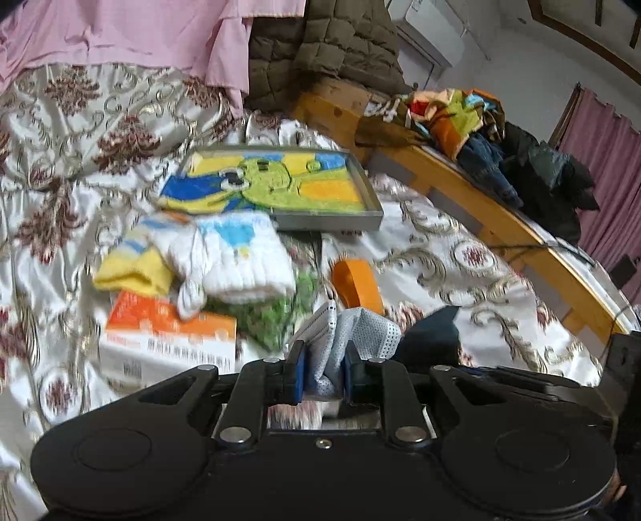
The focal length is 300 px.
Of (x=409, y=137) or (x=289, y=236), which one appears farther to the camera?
(x=409, y=137)

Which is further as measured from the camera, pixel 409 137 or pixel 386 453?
pixel 409 137

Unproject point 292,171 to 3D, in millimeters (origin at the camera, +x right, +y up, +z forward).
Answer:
(-66, 217, 585)

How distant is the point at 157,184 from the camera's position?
0.481 meters

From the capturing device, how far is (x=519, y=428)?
5.4 centimetres

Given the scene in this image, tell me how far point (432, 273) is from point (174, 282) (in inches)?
15.15

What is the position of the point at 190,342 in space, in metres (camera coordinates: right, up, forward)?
(-0.121, -0.058, 0.248)

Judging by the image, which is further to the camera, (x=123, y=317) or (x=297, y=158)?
(x=297, y=158)

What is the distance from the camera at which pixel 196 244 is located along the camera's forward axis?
28.7 cm

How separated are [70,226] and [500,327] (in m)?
0.647

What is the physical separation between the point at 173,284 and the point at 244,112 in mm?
672

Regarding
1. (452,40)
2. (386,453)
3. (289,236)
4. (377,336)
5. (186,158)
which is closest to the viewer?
(386,453)

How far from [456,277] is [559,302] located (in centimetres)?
25.5

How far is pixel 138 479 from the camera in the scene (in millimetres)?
39

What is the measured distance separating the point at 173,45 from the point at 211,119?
44.6 centimetres

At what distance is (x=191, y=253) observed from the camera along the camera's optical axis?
0.918ft

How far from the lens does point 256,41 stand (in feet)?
2.280

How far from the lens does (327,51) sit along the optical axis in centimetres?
64.1

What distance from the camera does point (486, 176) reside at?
511 millimetres

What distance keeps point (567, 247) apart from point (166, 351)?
683 millimetres

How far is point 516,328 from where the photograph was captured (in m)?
0.370

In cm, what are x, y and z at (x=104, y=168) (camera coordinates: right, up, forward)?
(-44.0, 21.7, 45.0)

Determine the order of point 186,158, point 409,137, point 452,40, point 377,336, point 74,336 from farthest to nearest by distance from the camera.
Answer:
point 452,40 → point 409,137 → point 186,158 → point 74,336 → point 377,336
